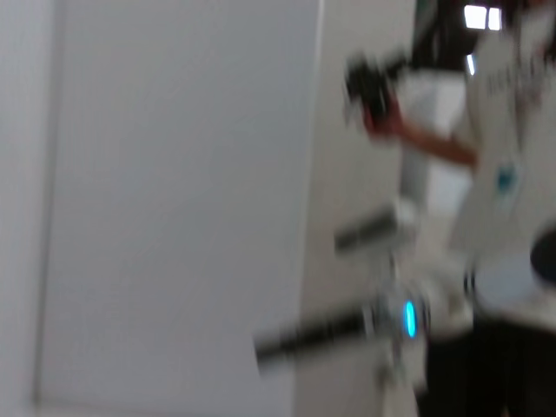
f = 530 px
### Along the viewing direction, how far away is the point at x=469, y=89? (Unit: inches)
42.4 inches

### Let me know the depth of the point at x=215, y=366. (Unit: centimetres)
79.4 centimetres

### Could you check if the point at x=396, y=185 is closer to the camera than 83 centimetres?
No

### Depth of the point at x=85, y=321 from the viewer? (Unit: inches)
31.4 inches

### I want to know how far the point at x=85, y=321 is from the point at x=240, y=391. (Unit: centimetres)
25.4 centimetres

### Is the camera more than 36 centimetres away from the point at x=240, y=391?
Yes

